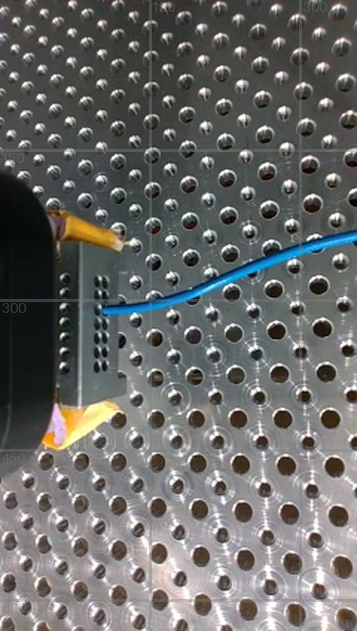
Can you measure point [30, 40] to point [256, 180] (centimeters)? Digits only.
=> 17.9
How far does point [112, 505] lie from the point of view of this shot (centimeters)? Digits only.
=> 22.1
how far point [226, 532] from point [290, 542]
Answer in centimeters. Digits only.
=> 2.8
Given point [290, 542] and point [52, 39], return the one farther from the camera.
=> point [52, 39]
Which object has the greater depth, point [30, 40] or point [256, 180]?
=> point [30, 40]
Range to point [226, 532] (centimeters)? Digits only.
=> 20.4
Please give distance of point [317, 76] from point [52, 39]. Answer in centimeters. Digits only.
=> 16.4
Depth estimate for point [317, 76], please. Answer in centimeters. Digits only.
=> 22.5
